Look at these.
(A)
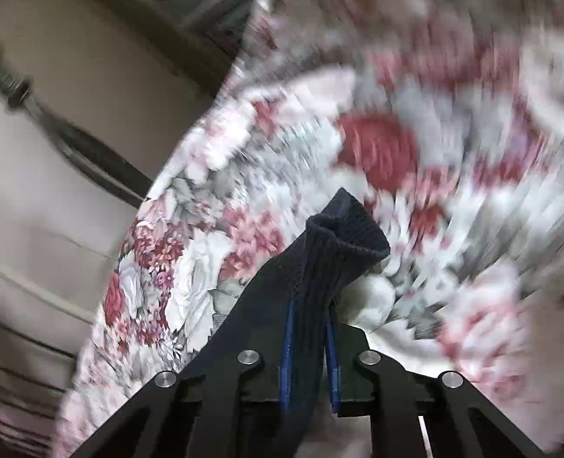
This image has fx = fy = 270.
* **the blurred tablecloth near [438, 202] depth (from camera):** 13.0cm.
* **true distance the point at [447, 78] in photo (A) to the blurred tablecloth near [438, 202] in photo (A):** 10.4cm.
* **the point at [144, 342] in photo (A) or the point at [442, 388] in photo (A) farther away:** The point at [144, 342] in photo (A).
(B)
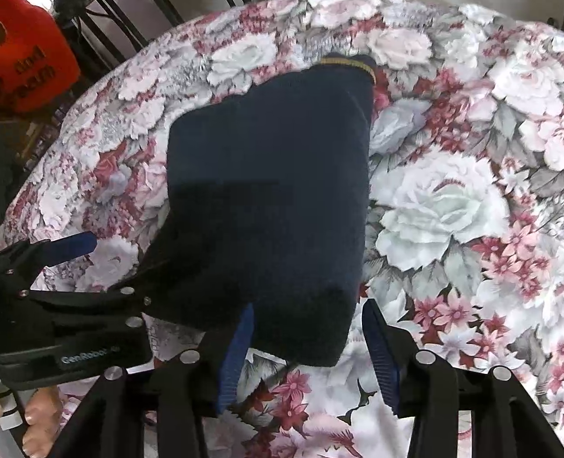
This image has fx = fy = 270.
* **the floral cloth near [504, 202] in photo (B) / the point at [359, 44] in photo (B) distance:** 21.5cm.
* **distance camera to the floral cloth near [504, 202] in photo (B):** 14.3cm.
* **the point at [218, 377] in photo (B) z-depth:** 7.1cm.
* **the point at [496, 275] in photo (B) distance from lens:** 13.1cm.
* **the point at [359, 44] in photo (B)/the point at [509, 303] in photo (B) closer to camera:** The point at [509, 303] in photo (B).
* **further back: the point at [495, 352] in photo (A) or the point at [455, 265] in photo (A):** The point at [455, 265] in photo (A).
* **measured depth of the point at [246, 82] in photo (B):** 28.5cm.
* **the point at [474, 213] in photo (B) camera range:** 15.2cm.
